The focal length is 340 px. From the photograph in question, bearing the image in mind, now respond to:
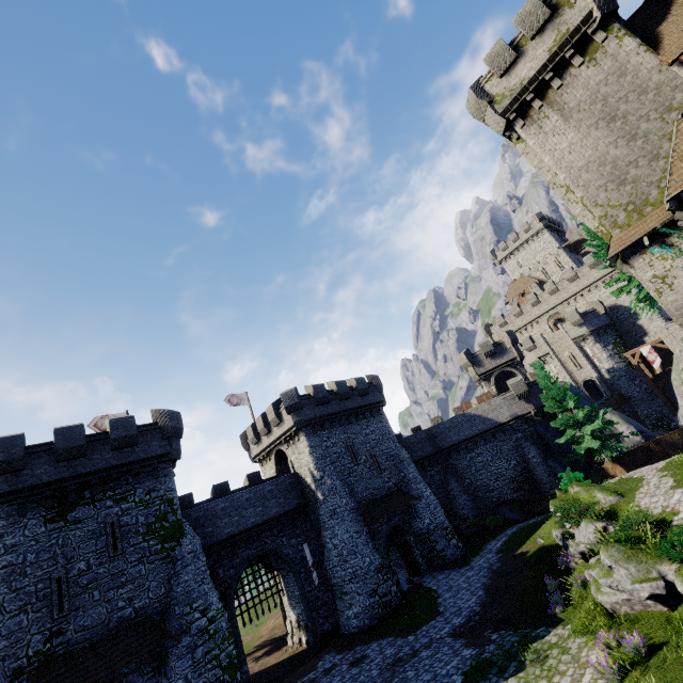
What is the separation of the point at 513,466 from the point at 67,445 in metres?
36.3

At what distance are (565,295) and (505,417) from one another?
88.7 ft

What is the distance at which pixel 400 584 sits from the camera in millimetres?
25578

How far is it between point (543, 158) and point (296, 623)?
35.8 meters

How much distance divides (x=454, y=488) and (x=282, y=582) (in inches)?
727

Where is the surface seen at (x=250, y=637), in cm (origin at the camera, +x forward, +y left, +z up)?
(3488, 932, -3024)

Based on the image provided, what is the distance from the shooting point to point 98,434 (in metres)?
20.1

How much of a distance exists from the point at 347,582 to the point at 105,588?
14539 mm

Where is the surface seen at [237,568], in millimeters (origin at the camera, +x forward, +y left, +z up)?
(23531, 7170, -15626)

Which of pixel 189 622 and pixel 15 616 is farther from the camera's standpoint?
pixel 189 622

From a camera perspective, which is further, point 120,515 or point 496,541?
point 496,541

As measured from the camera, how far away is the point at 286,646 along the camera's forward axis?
26.1m

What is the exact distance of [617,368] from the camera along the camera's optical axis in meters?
43.7

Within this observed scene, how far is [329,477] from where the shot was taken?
27.0 metres

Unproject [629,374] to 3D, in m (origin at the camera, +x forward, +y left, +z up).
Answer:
(43.25, -36.42, -4.12)

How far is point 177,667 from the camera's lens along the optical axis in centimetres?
1669

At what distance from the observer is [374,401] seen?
110 feet

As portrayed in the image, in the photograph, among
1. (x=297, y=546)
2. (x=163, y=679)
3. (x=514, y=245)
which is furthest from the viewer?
(x=514, y=245)

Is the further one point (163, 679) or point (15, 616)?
point (163, 679)

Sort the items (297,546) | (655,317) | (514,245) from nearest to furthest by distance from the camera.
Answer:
(297,546) → (655,317) → (514,245)

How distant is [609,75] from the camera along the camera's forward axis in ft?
58.4

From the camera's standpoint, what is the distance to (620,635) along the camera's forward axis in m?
11.1

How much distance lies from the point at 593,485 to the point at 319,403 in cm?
1994
